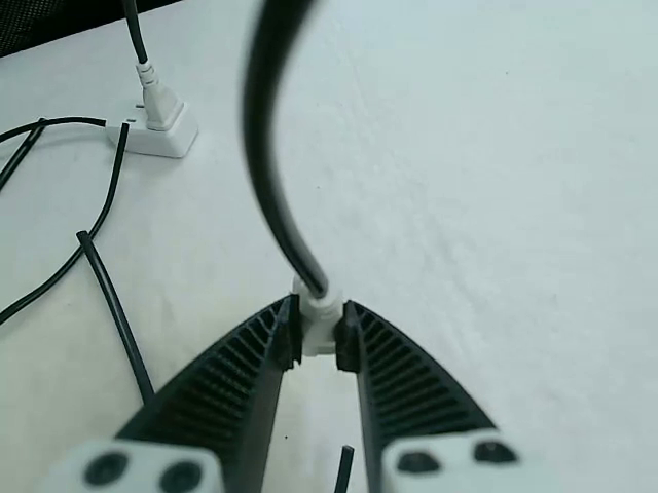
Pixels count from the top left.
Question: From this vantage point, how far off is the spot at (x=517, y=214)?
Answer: 0.24 m

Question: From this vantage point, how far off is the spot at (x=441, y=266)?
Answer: 0.23 m

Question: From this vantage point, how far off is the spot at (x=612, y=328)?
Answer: 0.20 m

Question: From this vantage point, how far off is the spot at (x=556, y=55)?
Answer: 0.30 m

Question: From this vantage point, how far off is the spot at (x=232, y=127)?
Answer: 0.30 m

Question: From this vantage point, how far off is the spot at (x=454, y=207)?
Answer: 0.25 m

